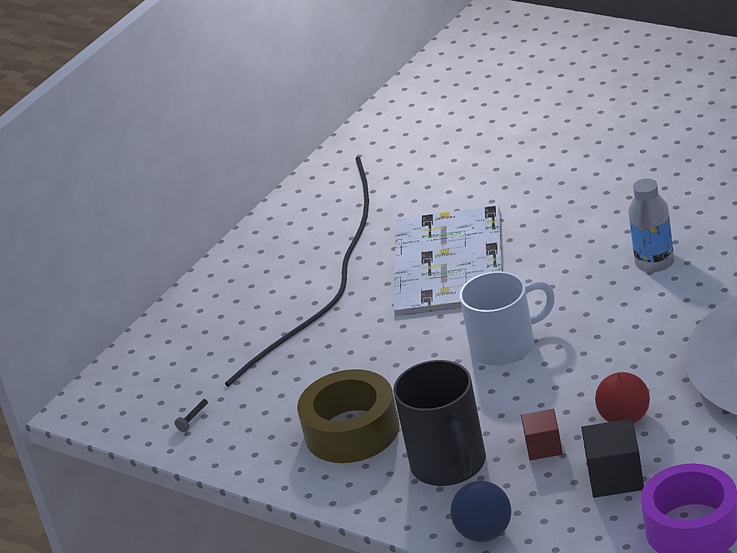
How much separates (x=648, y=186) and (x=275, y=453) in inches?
22.27

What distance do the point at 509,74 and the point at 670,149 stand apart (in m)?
0.33

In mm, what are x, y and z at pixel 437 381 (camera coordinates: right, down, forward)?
(79, 120, 2523)

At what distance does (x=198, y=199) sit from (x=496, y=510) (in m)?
0.75

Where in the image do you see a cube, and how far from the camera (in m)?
[612,458], 2.410 m

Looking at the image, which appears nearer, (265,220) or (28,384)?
(28,384)

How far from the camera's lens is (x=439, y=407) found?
2440 millimetres

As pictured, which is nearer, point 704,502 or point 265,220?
point 704,502

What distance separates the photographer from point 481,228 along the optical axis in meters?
2.88

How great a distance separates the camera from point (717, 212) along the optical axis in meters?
2.84

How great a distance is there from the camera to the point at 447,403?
8.338ft

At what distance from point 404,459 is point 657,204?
463 mm

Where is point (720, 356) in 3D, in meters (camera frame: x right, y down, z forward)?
(0.415, 0.094, 2.587)

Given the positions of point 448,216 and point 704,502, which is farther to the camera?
point 448,216

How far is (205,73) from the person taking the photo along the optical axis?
9.467 feet

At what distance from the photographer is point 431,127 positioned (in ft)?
10.25

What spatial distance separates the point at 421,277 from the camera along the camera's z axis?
281.9 centimetres

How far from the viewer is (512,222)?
290.0cm

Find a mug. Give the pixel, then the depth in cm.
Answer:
(501,316), 261.9 cm
